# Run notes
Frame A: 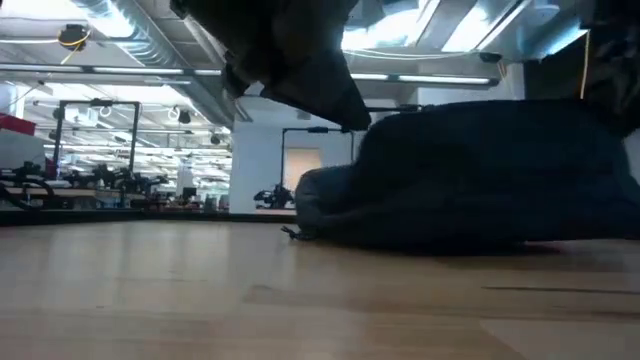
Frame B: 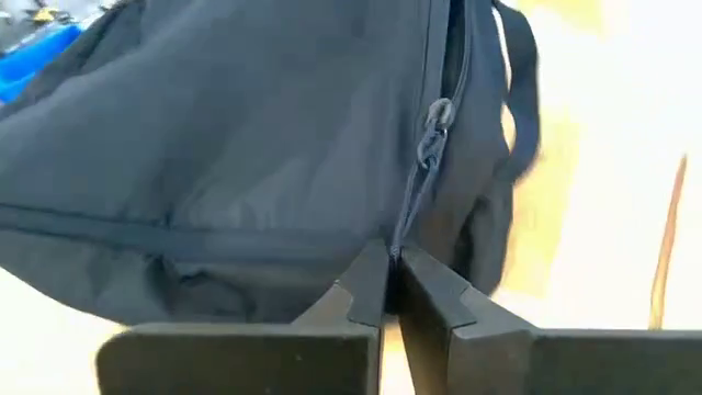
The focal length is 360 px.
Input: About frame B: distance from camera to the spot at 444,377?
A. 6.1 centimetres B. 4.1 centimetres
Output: A. 6.1 centimetres
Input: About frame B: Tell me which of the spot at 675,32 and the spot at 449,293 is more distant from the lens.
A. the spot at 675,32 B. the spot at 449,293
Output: A. the spot at 675,32
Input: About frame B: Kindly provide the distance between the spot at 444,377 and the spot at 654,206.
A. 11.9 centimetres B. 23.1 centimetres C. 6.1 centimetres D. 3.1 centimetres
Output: B. 23.1 centimetres
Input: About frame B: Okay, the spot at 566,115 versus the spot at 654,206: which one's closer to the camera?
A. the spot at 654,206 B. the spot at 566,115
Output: A. the spot at 654,206
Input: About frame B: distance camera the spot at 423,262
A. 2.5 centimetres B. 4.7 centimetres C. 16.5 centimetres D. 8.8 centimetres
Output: D. 8.8 centimetres
